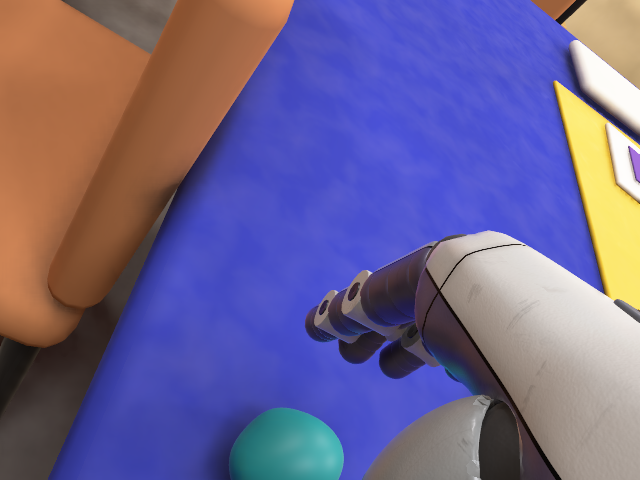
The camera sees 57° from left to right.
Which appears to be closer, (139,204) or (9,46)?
(139,204)

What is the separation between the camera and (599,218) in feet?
2.616

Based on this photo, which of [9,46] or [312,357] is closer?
[312,357]

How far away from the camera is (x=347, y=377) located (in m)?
0.417

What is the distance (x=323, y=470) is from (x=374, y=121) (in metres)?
0.406

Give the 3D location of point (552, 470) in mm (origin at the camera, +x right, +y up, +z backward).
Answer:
(31, -31, -78)

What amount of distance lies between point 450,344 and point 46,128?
0.679 metres

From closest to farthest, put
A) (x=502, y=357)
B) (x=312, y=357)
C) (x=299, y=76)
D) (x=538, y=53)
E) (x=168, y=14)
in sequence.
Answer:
1. (x=502, y=357)
2. (x=312, y=357)
3. (x=299, y=76)
4. (x=538, y=53)
5. (x=168, y=14)

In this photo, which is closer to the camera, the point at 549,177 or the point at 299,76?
the point at 299,76

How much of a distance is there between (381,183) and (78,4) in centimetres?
134.1

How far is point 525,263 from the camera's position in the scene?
0.119m

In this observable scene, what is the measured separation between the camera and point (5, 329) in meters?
0.569

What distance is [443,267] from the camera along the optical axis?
0.131m

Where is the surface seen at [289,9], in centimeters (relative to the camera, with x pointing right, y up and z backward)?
(-1.8, 13.5, -34.4)

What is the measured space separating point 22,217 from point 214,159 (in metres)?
0.270

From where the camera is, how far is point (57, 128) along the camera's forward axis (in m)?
0.691

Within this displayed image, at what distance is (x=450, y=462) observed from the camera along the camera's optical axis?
0.093 metres

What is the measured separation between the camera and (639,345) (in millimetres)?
88

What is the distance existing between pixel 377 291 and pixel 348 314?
0.018 metres

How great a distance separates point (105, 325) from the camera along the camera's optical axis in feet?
3.705

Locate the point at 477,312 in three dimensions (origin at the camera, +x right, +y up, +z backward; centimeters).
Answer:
(3.0, -1.4, -11.1)

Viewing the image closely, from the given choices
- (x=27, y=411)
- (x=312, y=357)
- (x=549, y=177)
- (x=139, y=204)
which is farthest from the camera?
(x=27, y=411)

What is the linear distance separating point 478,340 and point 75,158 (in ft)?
2.179
